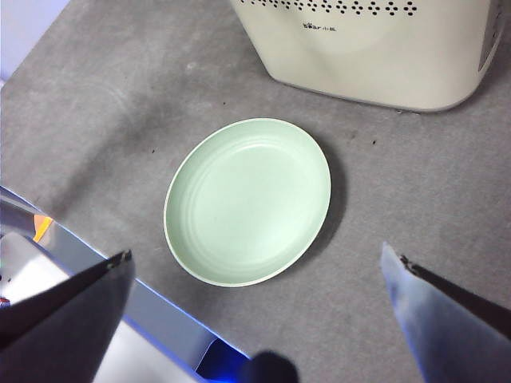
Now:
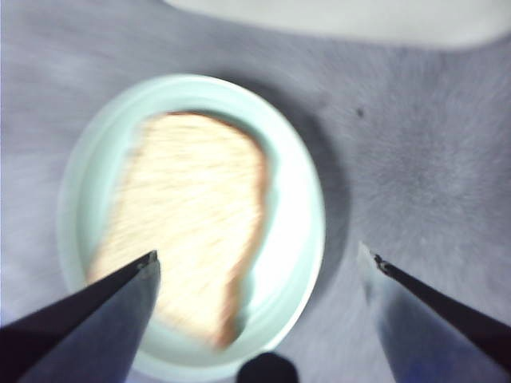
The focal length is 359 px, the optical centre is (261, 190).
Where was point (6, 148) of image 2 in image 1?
[144, 150]
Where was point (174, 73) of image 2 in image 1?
[267, 116]
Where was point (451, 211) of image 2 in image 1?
[421, 195]
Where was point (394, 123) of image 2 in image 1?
[393, 148]
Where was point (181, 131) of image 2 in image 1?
[269, 140]
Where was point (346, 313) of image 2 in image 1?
[354, 254]
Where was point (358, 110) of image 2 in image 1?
[373, 141]
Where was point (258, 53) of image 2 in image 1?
[319, 108]
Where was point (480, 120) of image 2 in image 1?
[440, 149]
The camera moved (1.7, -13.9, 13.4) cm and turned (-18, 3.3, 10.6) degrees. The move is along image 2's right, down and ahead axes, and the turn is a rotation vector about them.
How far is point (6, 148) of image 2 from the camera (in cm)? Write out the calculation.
Match in image 1: (144, 150)
Lens distortion: small
With the camera's turn undone = (144, 150) rotated by (18, -3.3, -10.6) degrees = (93, 54)
Parallax in y = 54 - 148 = -94 px
Pixels from centre = 54 - 190 = -136 px
Depth = (focal length * move down - pixels from centre * move ahead) / parallax = (359 * (-13.9) - (-136) * 13.4) / (-94) = (-4990.1 - (-1822.4)) / (-94) = -3167.7 / (-94) = 33.7 cm
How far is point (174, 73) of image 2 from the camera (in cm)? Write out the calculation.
Match in image 1: (267, 116)
Lens distortion: small
With the camera's turn undone = (267, 116) rotated by (18, -3.3, -10.6) degrees = (219, -12)
Parallax in y = -12 - 73 = -85 px
Pixels from centre = -12 - 190 = -202 px
Depth = (focal length * move down - pixels from centre * move ahead) / parallax = (359 * (-13.9) - (-202) * 13.4) / (-85) = (-4990.1 - (-2706.8)) / (-85) = -2283.3 / (-85) = 26.9 cm
